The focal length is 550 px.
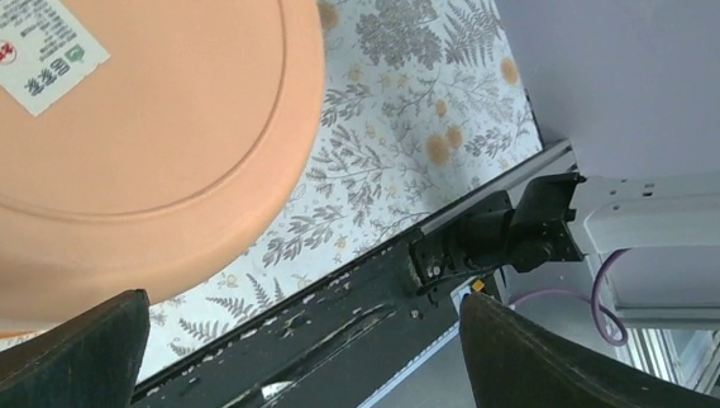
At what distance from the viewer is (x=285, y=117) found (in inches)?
8.16

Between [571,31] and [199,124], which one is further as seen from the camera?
[571,31]

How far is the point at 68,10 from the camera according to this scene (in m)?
0.160

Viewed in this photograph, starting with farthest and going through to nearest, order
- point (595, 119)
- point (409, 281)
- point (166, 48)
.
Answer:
point (595, 119), point (409, 281), point (166, 48)

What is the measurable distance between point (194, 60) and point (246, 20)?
2.9cm

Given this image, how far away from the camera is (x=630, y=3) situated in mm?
759

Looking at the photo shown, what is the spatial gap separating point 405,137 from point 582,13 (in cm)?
36.9

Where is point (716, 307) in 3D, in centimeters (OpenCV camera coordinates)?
(50.8, 14.8, 81.1)

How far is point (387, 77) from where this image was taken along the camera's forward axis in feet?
2.047

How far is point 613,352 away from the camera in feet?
2.842

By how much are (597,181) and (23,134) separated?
0.510m

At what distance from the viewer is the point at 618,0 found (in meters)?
0.769

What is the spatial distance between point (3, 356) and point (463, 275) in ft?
1.878

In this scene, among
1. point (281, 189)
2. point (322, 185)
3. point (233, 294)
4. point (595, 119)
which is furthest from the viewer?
point (595, 119)

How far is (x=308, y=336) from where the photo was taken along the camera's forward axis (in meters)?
0.495

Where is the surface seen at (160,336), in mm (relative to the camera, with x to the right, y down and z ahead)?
(-155, 102, 404)

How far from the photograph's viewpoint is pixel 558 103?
2.859 ft

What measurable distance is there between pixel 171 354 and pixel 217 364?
0.041m

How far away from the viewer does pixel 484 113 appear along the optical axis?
0.740 meters

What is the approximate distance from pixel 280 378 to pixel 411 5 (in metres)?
0.462

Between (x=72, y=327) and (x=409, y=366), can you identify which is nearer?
(x=72, y=327)

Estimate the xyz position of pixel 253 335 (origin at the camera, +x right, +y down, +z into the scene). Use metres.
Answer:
(-0.092, 0.113, 0.457)

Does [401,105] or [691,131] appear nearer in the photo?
[401,105]
